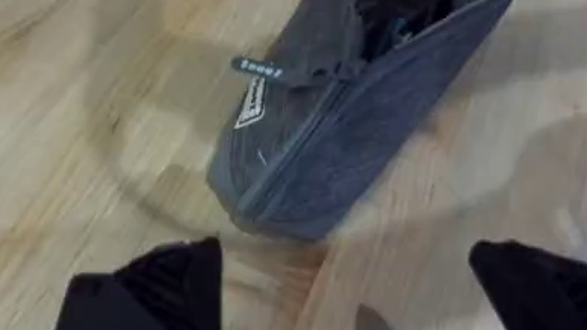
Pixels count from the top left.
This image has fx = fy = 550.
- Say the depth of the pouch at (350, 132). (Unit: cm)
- It's 27.9 centimetres away.
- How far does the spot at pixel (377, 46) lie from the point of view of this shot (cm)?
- The spot at pixel (377, 46) sits about 27.2 centimetres away.
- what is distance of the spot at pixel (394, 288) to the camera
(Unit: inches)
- 12.5 inches from the camera.
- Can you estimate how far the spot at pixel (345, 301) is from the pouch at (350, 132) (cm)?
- Estimated: 9.5 centimetres.
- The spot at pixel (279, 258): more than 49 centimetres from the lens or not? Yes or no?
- No
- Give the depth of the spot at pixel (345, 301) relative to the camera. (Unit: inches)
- Depth: 12.0 inches.
